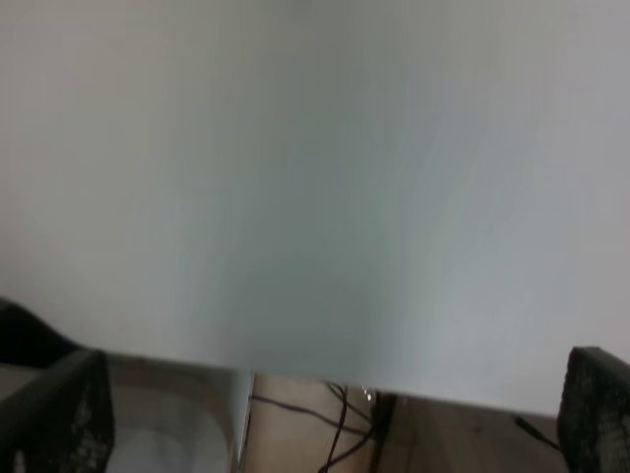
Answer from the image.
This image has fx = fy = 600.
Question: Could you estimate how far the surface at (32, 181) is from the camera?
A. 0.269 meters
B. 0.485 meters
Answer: A.

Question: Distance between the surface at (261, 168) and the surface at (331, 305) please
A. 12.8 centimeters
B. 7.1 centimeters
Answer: B.

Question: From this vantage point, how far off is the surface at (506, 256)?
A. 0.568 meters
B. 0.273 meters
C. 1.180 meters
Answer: B.

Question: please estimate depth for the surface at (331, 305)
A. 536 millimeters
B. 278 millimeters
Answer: B.

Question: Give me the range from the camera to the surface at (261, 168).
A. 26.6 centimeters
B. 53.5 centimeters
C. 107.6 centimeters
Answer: A.

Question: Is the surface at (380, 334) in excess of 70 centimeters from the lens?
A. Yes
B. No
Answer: B.

